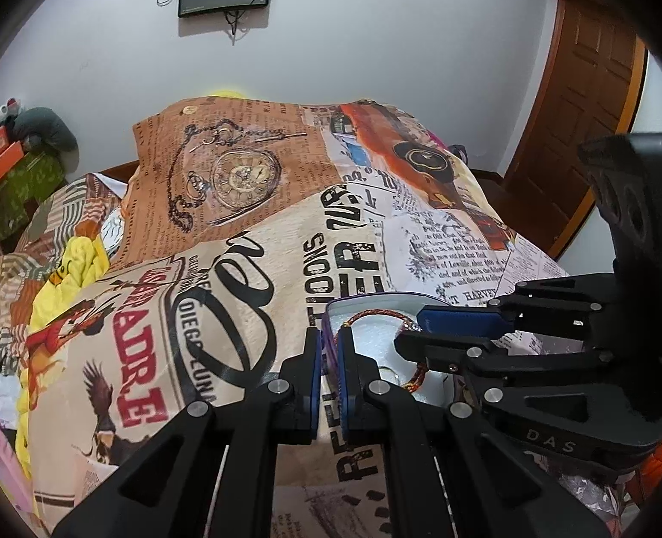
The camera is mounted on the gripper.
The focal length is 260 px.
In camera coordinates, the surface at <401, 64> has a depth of 1060 mm.
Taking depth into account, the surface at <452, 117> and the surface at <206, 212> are 1665 mm apart.
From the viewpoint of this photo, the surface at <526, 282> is 128 mm away.
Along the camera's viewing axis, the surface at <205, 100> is 472 mm out.
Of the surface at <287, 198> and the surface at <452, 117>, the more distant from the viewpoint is the surface at <452, 117>.
